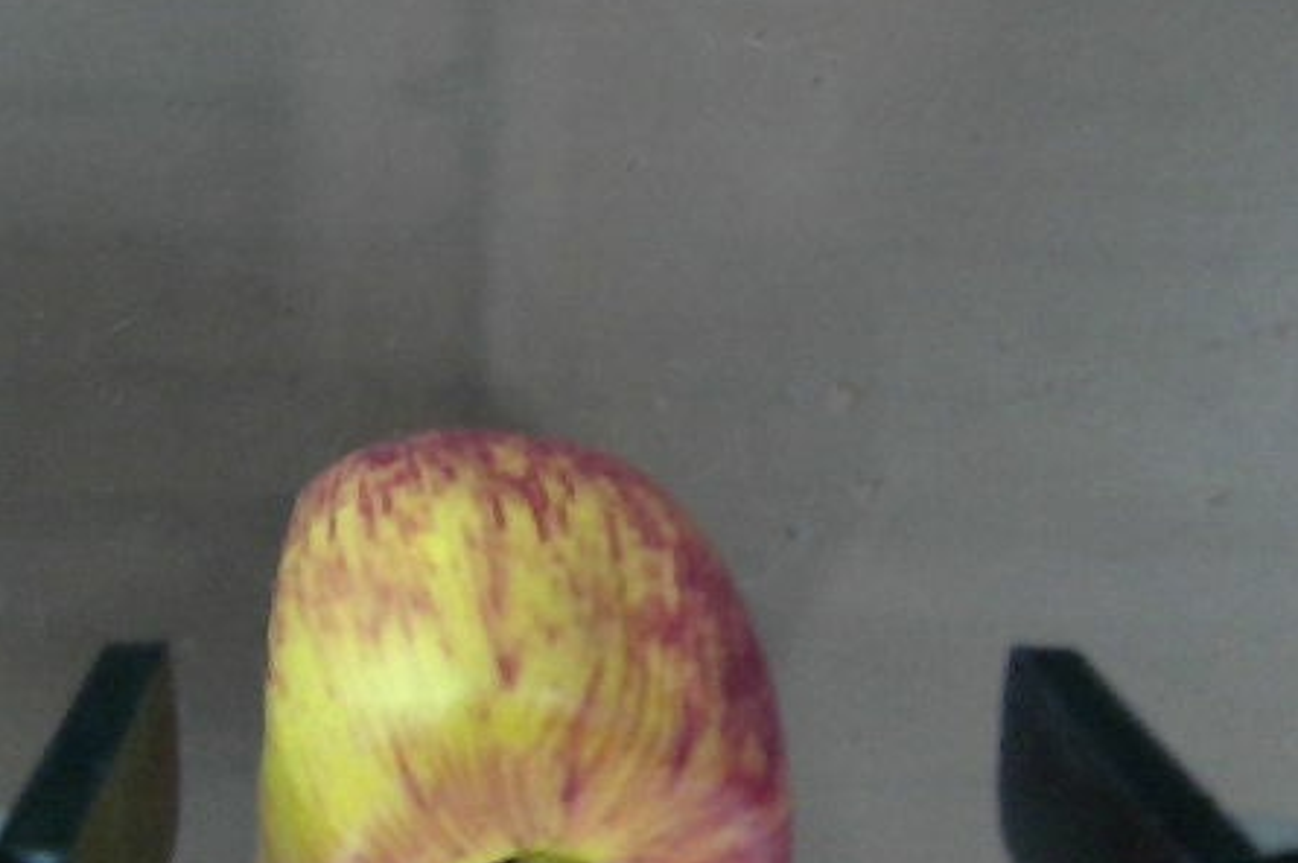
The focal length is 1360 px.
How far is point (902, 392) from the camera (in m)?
0.185
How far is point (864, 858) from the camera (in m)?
0.201
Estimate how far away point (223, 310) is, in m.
0.181
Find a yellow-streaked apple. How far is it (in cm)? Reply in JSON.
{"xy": [520, 701], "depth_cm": 12.3}
